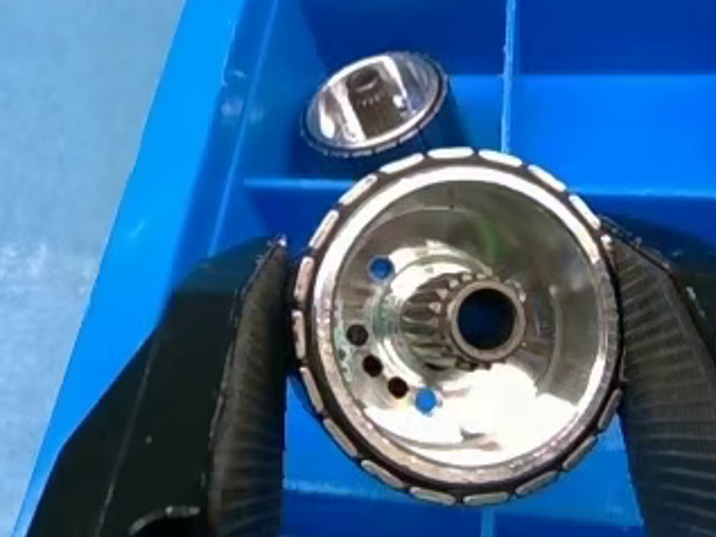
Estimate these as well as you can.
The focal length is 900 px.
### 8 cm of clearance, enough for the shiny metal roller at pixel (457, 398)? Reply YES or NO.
YES

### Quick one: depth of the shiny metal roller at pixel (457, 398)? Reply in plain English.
From the lens, the shiny metal roller at pixel (457, 398) is about 3.8 in away.

